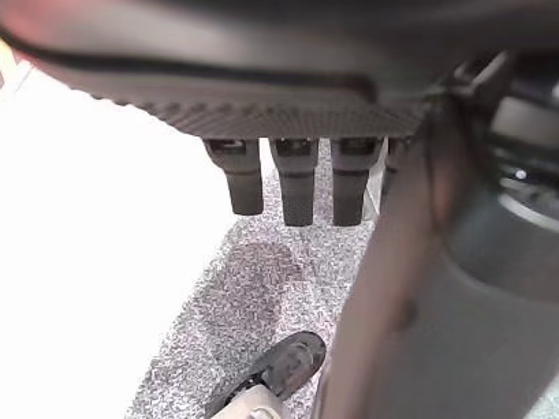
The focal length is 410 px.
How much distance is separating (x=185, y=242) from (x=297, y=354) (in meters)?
0.230

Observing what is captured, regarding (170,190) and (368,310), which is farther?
(170,190)

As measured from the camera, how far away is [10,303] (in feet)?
1.940

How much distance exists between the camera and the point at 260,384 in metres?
0.515

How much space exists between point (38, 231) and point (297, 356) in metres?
0.401

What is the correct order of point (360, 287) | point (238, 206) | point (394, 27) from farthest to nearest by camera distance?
point (238, 206)
point (360, 287)
point (394, 27)

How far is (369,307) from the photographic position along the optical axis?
66mm

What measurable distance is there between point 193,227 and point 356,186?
0.490m

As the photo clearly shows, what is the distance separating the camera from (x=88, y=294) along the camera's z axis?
0.596m

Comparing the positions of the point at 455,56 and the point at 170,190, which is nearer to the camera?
the point at 455,56

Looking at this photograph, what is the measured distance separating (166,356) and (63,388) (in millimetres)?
129

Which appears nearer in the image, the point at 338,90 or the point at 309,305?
the point at 338,90

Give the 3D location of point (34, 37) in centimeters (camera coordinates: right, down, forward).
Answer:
(-2.8, -2.0, 5.3)

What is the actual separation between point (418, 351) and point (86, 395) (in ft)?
1.980

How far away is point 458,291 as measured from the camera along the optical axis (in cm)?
5.2

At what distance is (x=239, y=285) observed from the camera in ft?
1.967

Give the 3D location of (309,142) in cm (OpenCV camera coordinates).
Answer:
(1.0, -2.2, 13.5)

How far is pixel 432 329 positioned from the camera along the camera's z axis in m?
0.057

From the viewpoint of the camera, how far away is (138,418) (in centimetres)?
54.7

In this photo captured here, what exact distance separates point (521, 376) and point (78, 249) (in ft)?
2.110

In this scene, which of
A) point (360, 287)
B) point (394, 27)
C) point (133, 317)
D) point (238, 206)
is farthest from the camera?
point (133, 317)

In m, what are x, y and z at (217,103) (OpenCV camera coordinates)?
(-0.009, -0.016, 0.067)

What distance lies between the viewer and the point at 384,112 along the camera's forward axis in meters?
0.064
